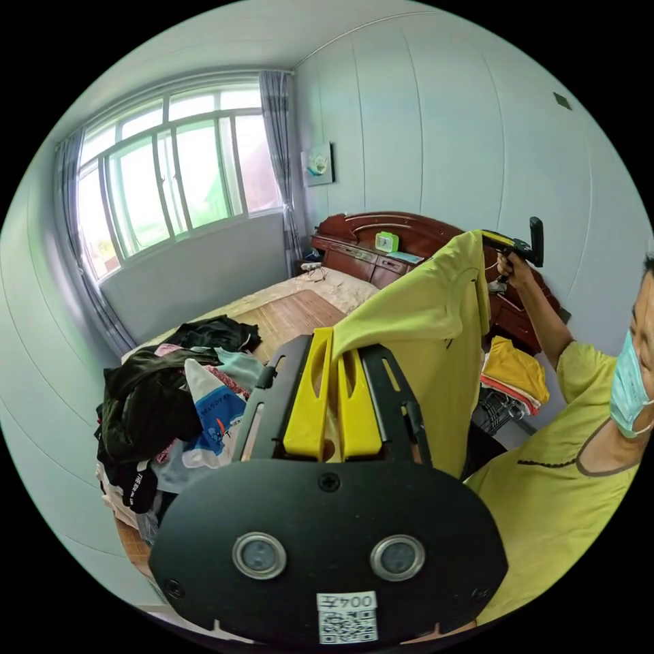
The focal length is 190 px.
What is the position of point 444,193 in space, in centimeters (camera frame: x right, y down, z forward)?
(99.9, -123.0, 124.1)

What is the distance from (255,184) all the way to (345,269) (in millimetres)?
2171

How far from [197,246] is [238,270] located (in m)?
0.815

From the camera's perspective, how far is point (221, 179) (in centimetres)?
212.6

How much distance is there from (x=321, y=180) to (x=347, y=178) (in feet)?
2.015

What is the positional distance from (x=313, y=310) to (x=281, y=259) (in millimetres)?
1878

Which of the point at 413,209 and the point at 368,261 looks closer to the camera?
the point at 413,209

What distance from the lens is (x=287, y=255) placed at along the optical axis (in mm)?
3360

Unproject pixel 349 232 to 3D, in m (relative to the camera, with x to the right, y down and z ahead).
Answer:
(0.254, -1.370, 2.411)

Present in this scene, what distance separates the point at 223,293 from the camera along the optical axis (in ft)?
9.728

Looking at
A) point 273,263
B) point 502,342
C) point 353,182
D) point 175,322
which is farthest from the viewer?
point 273,263

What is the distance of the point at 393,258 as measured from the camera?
1.819 meters

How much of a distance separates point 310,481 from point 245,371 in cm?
134.8

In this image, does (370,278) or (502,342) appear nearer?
(502,342)

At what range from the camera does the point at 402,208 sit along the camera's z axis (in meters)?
1.679

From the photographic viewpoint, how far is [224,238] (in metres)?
2.568

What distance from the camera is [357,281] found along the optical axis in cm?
225.3

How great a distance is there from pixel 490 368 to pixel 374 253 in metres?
1.620

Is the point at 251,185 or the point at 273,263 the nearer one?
the point at 251,185

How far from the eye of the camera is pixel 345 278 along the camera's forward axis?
2.379 m

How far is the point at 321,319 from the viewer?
1.915 metres

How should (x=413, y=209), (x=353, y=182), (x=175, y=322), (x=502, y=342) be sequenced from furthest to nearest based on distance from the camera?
(x=175, y=322) → (x=353, y=182) → (x=413, y=209) → (x=502, y=342)

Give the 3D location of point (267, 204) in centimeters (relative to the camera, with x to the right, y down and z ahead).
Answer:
(-110.8, -222.3, 279.0)
